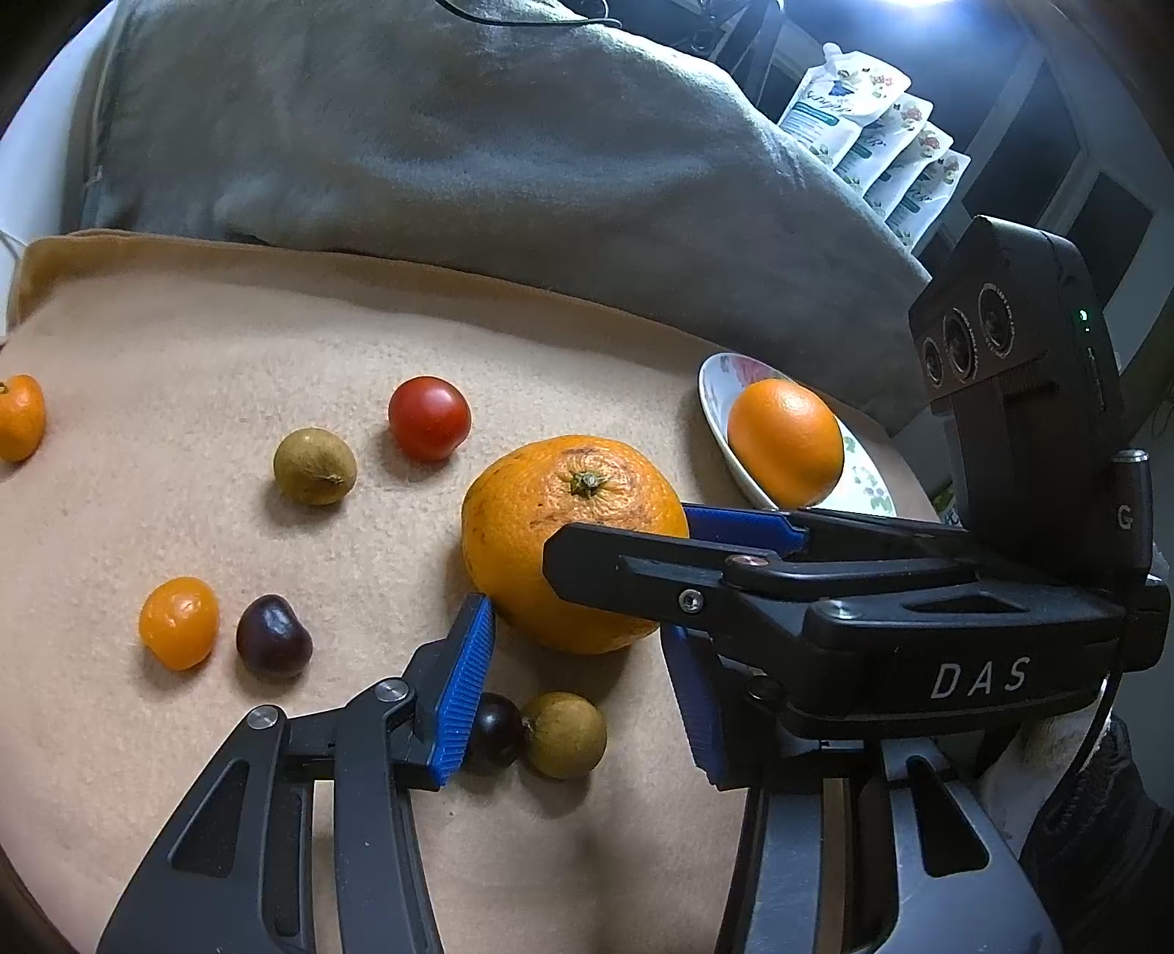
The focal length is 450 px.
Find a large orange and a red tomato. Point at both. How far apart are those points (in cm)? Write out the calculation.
Large orange: pixel (784, 435), depth ≈ 21.3 cm
Red tomato: pixel (430, 419), depth ≈ 15.7 cm
Offset across the image ≈ 15.9 cm
Depth offset = 21.3 - 15.7 = 5.6 cm
Distance = √(offset across the image² + depth offset²) = √(15.9² + 5.6²) = 16.9 cm
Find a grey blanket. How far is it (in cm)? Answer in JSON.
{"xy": [596, 164], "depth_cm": 19.5}
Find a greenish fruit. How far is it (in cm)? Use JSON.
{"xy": [315, 468], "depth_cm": 12.6}
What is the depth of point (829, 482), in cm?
21.6
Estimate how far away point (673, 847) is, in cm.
11.0
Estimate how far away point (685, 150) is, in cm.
19.6
